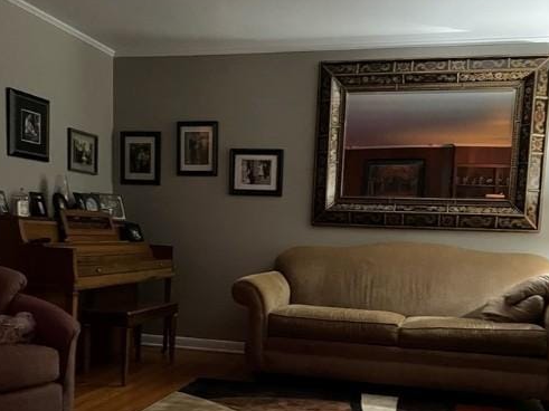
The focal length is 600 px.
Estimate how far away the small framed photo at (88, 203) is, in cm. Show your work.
Opposite edges: (74, 202), (99, 202)
Actual span ≈ 18.6 cm
Apparent span = 99 - 74 = 25 px
Depth = focal length * actual span / apparent span = 600 * 18.6 / 25 = 446.4 cm
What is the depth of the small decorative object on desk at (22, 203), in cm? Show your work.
Opposite edges: (20, 188), (22, 217)
Actual span ≈ 18.5 cm
Apparent span = sqrt((22 - 20)^2 + (217 - 188)^2) = 29 px
Depth = focal length * actual span / apparent span = 600 * 18.5 / 29 = 382.8 cm
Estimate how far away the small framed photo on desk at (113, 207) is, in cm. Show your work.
Opposite edges: (113, 193), (113, 220)
Actual span ≈ 21.2 cm
Apparent span = 220 - 193 = 27 px
Depth = focal length * actual span / apparent span = 600 * 21.2 / 27 = 471.1 cm
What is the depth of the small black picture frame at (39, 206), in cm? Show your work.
Opposite edges: (38, 191), (38, 217)
Actual span ≈ 17.2 cm
Apparent span = 217 - 191 = 26 px
Depth = focal length * actual span / apparent span = 600 * 17.2 / 26 = 396.9 cm
